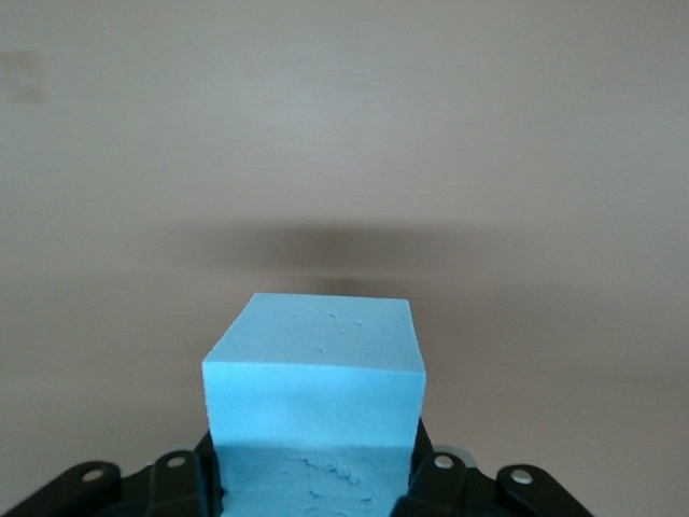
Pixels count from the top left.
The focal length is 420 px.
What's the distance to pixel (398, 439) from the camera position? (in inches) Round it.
5 inches.
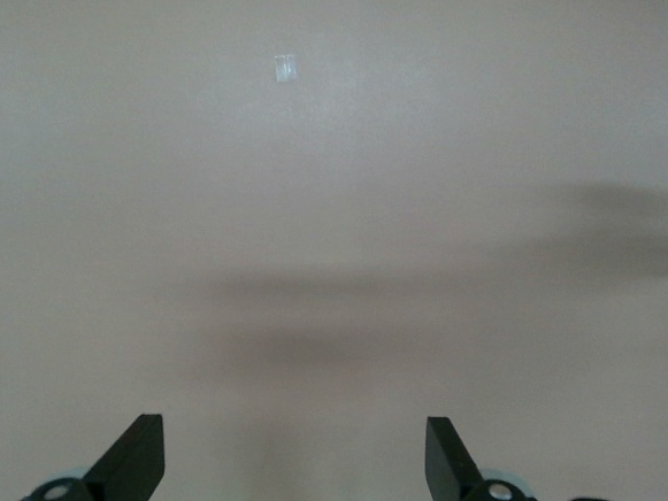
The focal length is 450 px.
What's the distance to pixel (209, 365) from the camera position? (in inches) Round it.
24 inches.
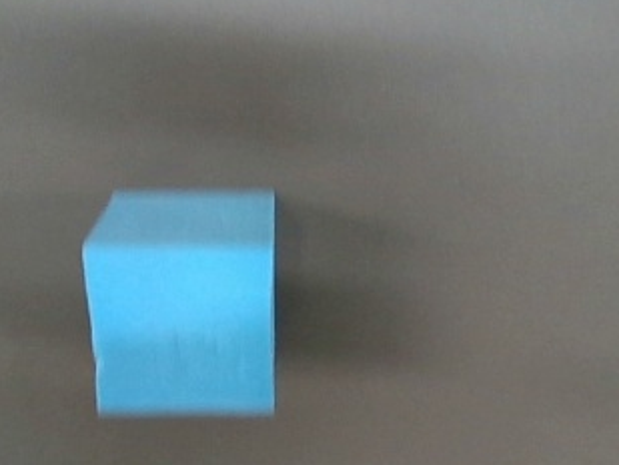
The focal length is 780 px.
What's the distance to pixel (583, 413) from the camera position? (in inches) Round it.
13 inches.
